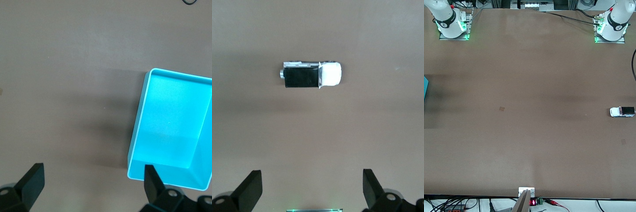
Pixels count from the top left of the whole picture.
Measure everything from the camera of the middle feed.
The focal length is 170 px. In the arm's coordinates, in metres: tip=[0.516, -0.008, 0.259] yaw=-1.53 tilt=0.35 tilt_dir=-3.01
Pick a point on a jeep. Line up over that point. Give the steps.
Jeep: at (310, 75)
Spot straight below the gripper: (315, 85)
Gap right in the image ≈ -0.009 m
Gap up in the image ≈ 0.037 m
Image right, in the arm's axes = (cos(yaw), sin(yaw)) = (cos(-1.53), sin(-1.53)) = (0.041, -0.999)
Image up, in the arm's axes = (-sin(yaw), cos(yaw)) = (0.999, 0.041)
Move = gap right · image right + gap up · image up = -0.009 · (0.041, -0.999) + 0.037 · (0.999, 0.041) = (0.037, 0.011) m
New position = tip + move = (0.516, -0.008) + (0.037, 0.011) = (0.553, 0.003) m
Length of the move = √(0.037² + 0.011²) = 0.039 m
Lined up before the move (within 0.02 m)? 0.039 ≥ 0.02, so no
